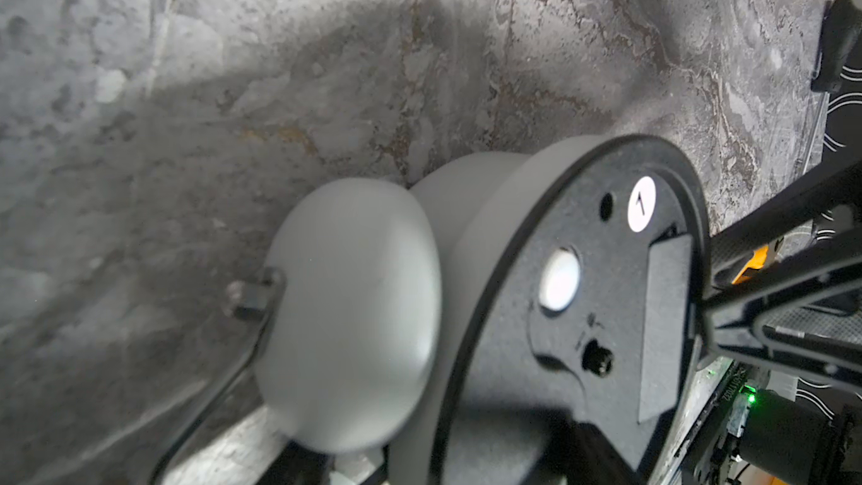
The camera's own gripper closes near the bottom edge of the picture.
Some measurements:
**What's the remaining forward stroke to the sticker? (Unit: millimetres)**
27 mm

**How far must the arm move sideways so the gripper is aligned with the sticker? (Unit: millimetres)**
Right by 45 mm

